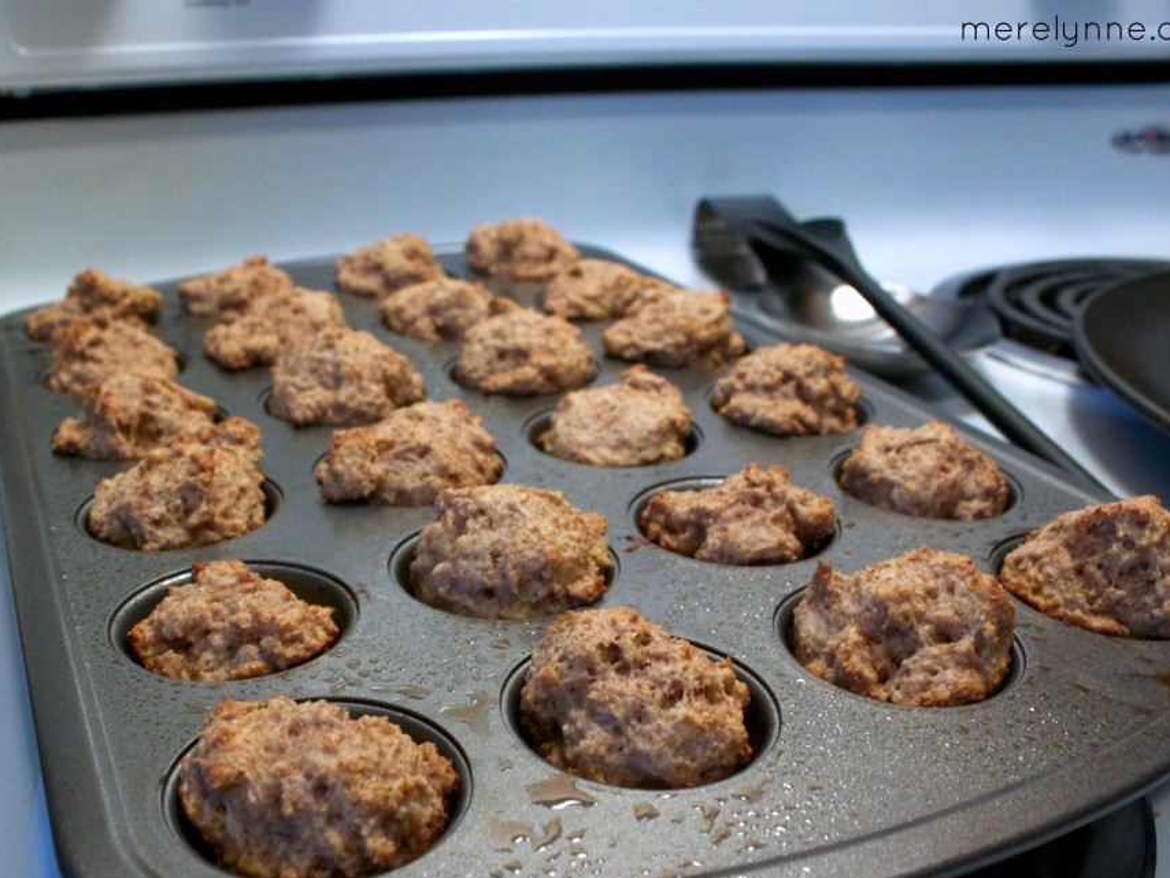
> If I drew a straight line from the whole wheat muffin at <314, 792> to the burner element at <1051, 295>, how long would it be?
approximately 49.9 cm
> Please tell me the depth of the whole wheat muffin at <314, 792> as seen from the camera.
approximately 49.3 cm
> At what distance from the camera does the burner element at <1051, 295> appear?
approximately 84.4 cm
